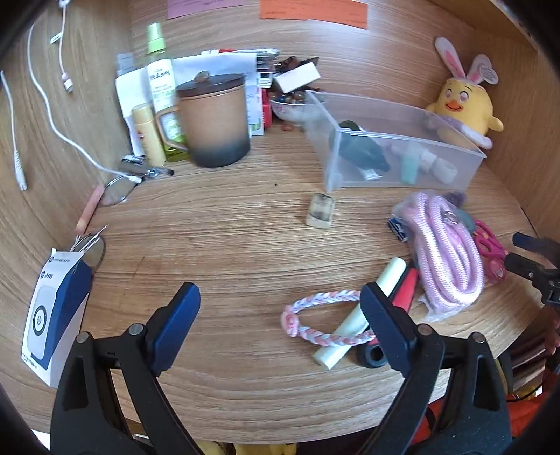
[request] Pixel [348, 183] closer than 0.6 m to the lens? Reply YES or NO.
[reply] YES
[request] Verify: pixel [167, 147] has smaller depth from the camera than pixel [279, 322]. Reply YES or NO.
[reply] NO
[request] Could you estimate how far pixel [276, 180] is from the camera? Tell me briefly.
[reply] The camera depth at pixel [276, 180] is 0.256 m.
[request] Where along the depth axis is pixel [271, 247], counting from the camera? Tell me briefly.
[reply] The camera is separated from pixel [271, 247] by 0.190 m.
[request] What depth would a depth sensor at the camera report for pixel [208, 232]? Tell me briefly.
[reply] The distance between the lens and pixel [208, 232] is 0.202 m.
[request] Distance of pixel [98, 257] from the lens? Tell me briefly.
[reply] Judging by eye, pixel [98, 257] is 0.175 m from the camera.
[request] distance pixel [279, 322] and pixel [98, 257]
Tell me briefly.
[reply] The straight-line distance between pixel [279, 322] and pixel [98, 257] is 0.207 m.
